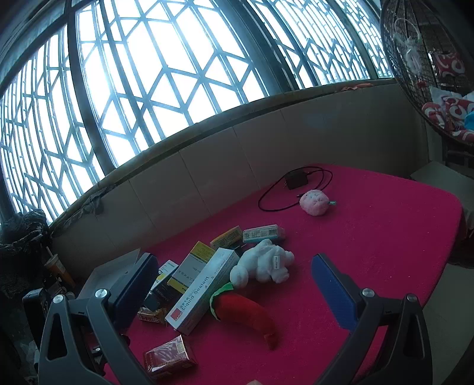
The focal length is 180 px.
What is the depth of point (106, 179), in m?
0.544
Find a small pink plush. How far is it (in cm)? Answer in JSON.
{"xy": [315, 202], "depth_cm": 36.2}
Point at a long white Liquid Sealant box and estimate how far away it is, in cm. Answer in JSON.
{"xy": [191, 306], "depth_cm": 25.2}
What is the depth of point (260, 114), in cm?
64.7
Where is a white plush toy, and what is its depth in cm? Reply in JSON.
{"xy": [265, 261], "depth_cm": 26.5}
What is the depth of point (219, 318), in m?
0.226
